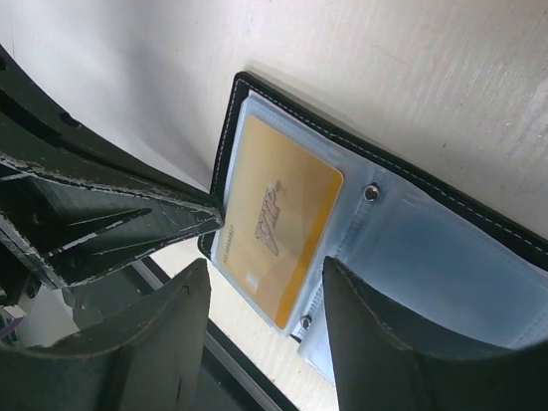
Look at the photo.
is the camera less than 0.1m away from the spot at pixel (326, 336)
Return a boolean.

false

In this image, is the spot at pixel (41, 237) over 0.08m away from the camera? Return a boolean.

true

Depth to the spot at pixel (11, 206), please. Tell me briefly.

From where the picture was taken, the spot at pixel (11, 206) is about 0.150m away.

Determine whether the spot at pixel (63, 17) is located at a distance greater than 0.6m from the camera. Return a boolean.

false

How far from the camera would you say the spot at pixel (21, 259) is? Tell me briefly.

Along the camera's viewing axis, the spot at pixel (21, 259) is 0.165m out.

